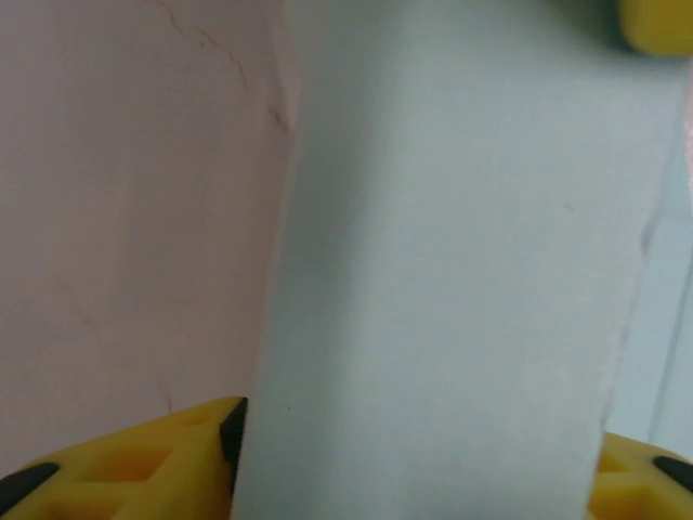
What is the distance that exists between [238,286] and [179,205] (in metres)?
0.041

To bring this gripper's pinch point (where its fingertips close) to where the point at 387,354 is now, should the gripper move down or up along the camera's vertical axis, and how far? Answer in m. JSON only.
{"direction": "up", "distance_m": 0.024}

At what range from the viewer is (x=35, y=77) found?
0.576 feet

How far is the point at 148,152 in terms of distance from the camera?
0.172 metres

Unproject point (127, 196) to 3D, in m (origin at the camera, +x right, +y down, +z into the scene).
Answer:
(-0.090, -0.026, 0.174)

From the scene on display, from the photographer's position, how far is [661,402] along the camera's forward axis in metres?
0.155

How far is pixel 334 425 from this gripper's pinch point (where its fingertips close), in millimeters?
45

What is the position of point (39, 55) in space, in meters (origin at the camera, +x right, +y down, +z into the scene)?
(-0.128, -0.084, 0.175)

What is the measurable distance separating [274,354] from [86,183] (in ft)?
0.538

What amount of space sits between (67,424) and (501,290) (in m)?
0.204

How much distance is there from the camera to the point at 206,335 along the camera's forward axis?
17.3cm

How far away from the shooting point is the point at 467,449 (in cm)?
4.8

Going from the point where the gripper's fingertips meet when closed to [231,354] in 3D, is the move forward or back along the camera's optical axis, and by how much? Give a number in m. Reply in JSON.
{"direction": "forward", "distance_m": 0.079}

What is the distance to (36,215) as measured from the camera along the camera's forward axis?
0.179 metres

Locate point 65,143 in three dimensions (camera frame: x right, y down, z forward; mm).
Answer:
(-117, -48, 176)

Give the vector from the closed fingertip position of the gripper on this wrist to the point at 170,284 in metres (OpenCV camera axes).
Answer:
(-0.074, -0.025, 0.080)

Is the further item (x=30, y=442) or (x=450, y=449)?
(x=30, y=442)

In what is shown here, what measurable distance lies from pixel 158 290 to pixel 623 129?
0.557 feet

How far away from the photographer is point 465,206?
48 millimetres

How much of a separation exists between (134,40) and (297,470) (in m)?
0.182

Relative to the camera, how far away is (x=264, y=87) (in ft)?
0.542

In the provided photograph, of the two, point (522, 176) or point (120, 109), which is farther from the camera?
point (120, 109)

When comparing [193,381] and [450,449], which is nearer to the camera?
[450,449]

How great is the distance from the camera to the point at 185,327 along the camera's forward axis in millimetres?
174
